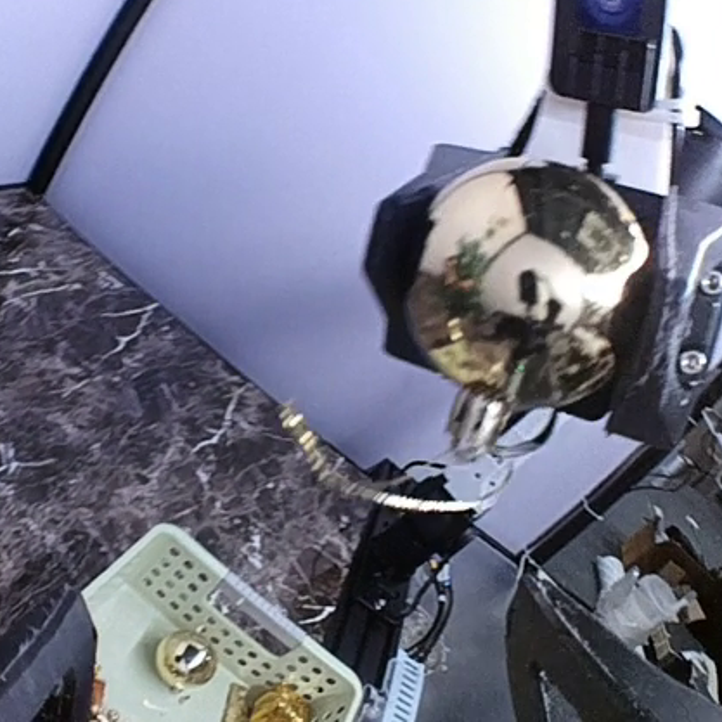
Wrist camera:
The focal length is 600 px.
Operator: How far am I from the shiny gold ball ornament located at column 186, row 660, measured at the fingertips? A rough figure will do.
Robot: 14 inches.
